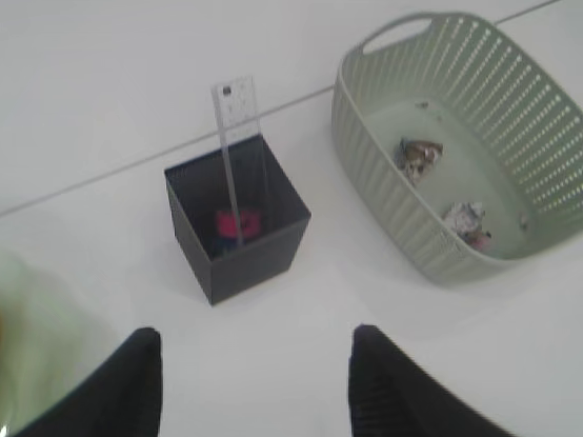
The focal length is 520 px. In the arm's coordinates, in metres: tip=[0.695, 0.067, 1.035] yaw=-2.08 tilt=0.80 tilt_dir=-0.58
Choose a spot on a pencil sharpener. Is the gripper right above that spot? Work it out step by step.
Pencil sharpener: pixel (237, 220)
Spot straight below the gripper: (223, 432)
Gap right in the image ≈ 0.004 m
Gap up in the image ≈ 0.138 m
Image right, in the arm's axes = (cos(yaw), sin(yaw)) = (cos(-2.08), sin(-2.08)) = (-0.487, -0.873)
Image up, in the arm's axes = (-sin(yaw), cos(yaw)) = (0.873, -0.487)
Move = gap right × image right + gap up × image up = 0.004 × (-0.487, -0.873) + 0.138 × (0.873, -0.487) = (0.119, -0.071) m
Goal = tip + move = (0.695, 0.067) + (0.119, -0.071) = (0.814, -0.004) m
Distance to move = √(0.119² + (-0.071)²) = 0.139 m
Lined up (within 0.02 m)? 0.139 ≥ 0.02, so no
